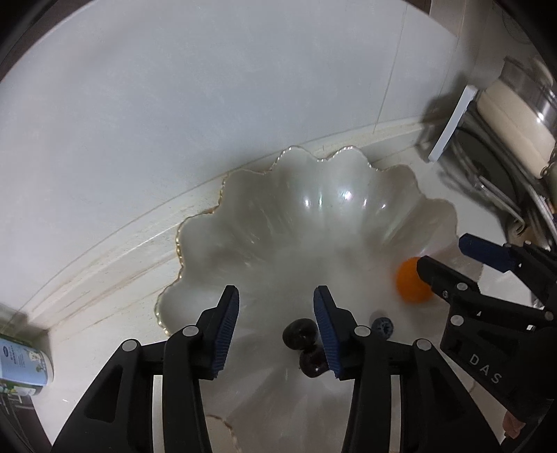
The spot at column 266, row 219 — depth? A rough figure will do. 0.20 meters
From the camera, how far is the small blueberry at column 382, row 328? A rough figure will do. 0.16 meters
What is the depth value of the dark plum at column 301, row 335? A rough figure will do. 0.15 meters
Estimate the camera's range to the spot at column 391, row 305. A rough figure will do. 0.18 meters
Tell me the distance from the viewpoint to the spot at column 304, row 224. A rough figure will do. 0.21 meters
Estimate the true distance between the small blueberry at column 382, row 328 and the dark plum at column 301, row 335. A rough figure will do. 0.08 meters
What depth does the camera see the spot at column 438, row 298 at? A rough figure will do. 0.16 meters
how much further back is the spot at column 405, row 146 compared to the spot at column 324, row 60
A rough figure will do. 0.17 meters
